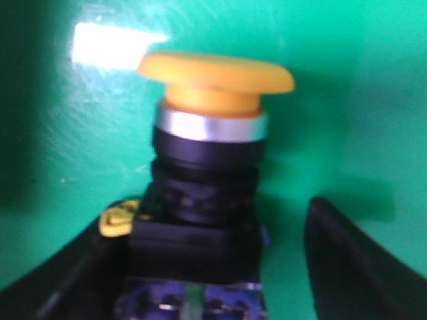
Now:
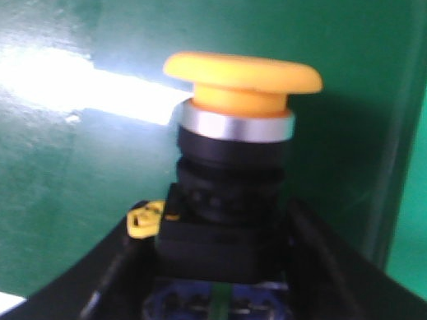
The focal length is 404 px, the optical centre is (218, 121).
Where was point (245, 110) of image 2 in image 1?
moved
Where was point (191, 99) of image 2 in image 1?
moved
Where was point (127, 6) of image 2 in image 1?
out of view
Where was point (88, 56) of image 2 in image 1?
out of view
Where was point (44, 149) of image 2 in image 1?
out of view
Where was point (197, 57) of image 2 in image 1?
moved
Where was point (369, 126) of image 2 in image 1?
out of view
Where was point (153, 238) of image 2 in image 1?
on the gripper
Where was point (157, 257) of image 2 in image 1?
on the gripper
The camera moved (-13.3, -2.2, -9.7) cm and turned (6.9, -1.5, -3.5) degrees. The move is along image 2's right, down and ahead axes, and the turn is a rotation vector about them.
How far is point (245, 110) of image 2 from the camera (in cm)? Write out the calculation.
Match in image 1: it moved, so can't triangulate
Depth ≈ 9.1 cm
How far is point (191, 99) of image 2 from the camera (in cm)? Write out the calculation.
Match in image 1: it moved, so can't triangulate
Depth ≈ 9.9 cm
